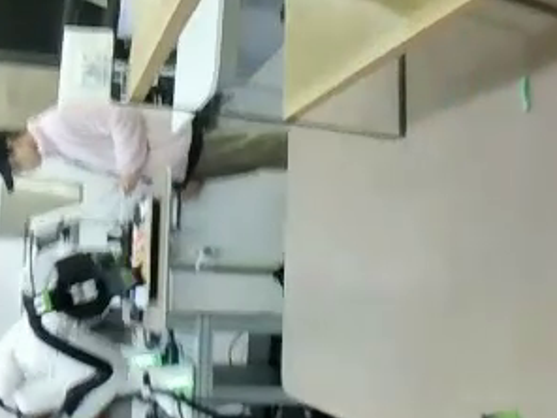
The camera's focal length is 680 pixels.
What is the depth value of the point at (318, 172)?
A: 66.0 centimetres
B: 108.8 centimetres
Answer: B
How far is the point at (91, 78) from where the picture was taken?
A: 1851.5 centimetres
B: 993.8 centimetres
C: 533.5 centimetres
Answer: C
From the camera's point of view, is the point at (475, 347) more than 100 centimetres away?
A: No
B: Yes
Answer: A
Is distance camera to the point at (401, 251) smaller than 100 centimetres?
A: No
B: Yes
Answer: B
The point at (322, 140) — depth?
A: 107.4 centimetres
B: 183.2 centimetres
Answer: A
